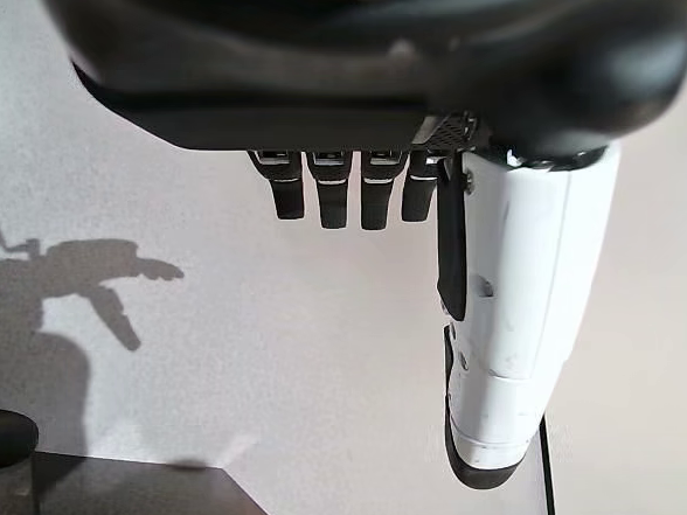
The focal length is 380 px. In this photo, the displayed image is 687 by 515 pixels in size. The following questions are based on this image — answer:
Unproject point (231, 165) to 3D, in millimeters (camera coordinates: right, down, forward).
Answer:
(-224, -185, 765)

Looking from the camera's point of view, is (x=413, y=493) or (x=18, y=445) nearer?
(x=18, y=445)

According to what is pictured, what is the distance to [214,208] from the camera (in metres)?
0.72

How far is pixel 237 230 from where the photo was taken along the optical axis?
0.75 meters

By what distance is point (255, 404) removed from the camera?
0.71m

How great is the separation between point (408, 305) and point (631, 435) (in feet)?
3.08

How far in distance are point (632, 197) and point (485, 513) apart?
3.817 ft

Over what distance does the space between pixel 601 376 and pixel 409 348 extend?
83.0cm

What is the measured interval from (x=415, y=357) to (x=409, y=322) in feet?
0.32

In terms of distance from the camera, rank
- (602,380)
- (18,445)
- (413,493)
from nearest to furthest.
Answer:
(18,445)
(413,493)
(602,380)

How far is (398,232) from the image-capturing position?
3.588ft

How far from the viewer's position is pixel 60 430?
51.5 cm

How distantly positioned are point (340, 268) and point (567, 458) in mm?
1211

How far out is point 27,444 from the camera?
48.1 centimetres

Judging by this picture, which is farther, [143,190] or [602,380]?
[602,380]

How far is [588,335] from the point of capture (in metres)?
1.38

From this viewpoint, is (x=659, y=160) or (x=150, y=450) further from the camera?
(x=659, y=160)

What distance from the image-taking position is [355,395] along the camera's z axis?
877 millimetres

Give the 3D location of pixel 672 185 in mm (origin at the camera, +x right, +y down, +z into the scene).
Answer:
(1096, -241, 1209)

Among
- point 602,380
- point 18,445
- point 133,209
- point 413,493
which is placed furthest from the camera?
point 602,380

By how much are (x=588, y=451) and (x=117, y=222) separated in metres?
1.63

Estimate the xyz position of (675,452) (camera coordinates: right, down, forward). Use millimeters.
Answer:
(1055, 620, 1159)

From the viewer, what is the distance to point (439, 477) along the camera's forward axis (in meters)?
1.02
